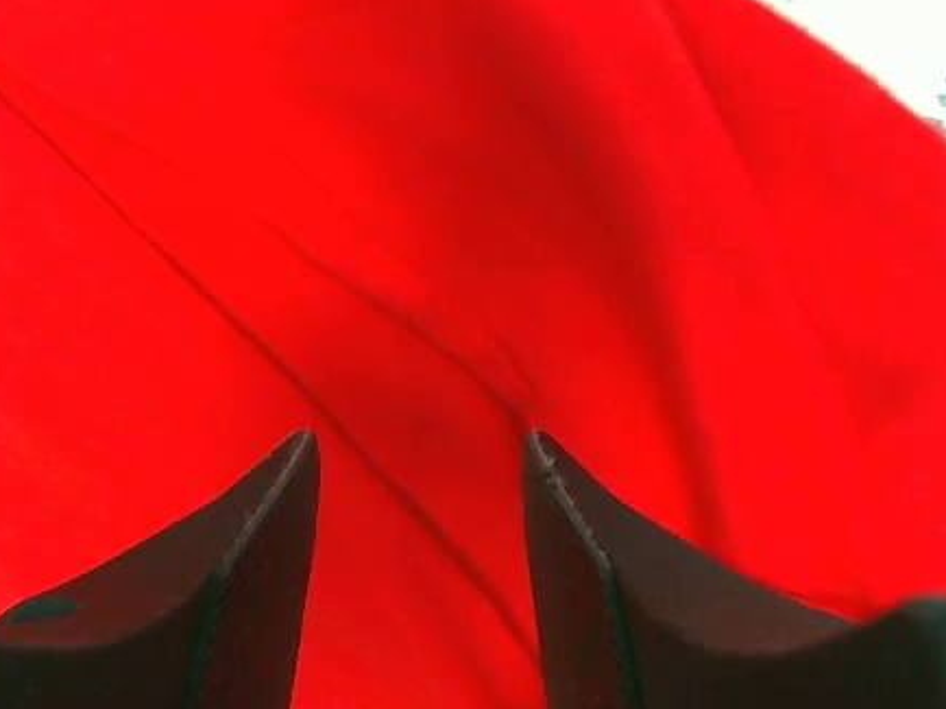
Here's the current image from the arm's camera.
- the darker red cloth @ column 171, row 138 L/R: Left.
- fingertip plane to the darker red cloth @ column 171, row 138: 2.6 in.
